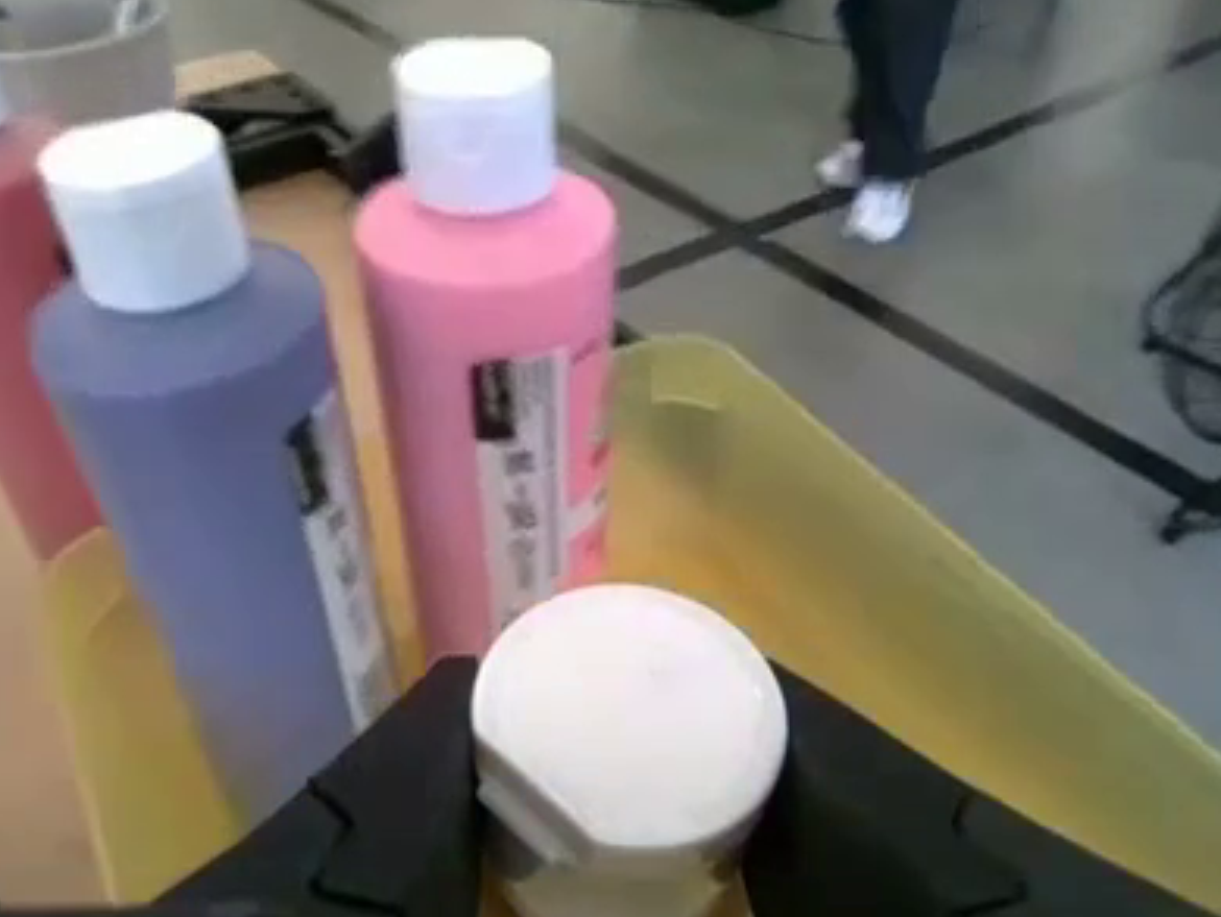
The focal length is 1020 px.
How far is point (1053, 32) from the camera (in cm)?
287.6
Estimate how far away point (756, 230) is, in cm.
213.4
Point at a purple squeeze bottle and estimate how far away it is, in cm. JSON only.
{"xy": [220, 474], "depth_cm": 17.0}
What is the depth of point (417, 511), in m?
0.223
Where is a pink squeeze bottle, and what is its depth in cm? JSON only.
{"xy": [502, 348], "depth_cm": 18.4}
